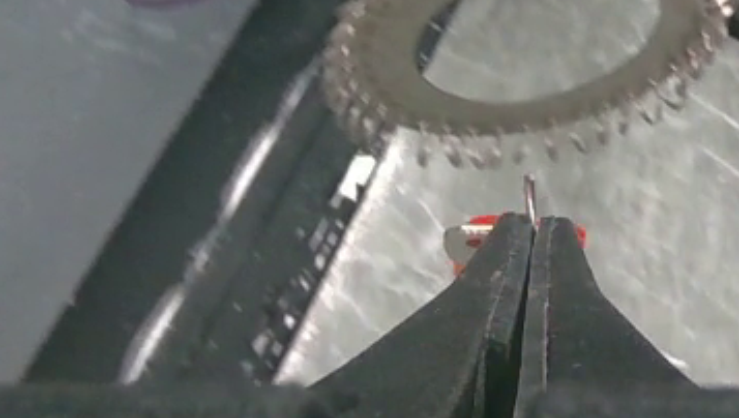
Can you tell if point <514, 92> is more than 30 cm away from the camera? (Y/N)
Y

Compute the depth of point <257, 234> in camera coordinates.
55.0 cm

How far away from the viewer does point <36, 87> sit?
59.6 cm

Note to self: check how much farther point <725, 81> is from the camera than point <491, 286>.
46.7 cm

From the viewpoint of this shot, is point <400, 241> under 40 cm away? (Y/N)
N

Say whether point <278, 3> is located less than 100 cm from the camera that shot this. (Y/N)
Y

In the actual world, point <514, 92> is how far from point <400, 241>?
12.6 cm

